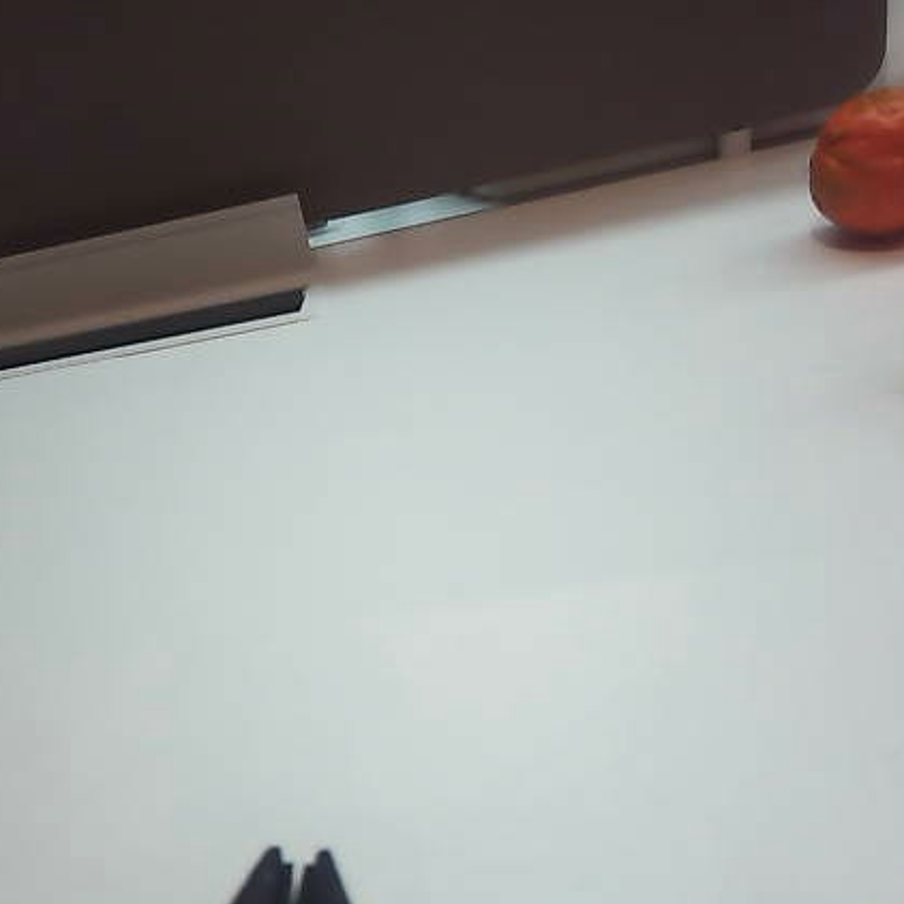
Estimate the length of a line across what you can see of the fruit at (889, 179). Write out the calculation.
Real size ≈ 7.4 cm
Edges: (889, 88), (889, 234)
Size in the image = 234 - 88 = 146 px
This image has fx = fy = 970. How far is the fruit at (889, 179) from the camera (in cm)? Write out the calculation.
Distance = focal length * real size / size in the image = 970 * 7.4 / 146 = 49.2 cm
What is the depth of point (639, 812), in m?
0.265
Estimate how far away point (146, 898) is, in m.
0.279
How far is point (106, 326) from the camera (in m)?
0.729
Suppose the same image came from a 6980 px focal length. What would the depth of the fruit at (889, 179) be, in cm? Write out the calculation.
Distance = focal length * real size / size in the image = 6980 * 7.4 / 146 = 353.8 cm
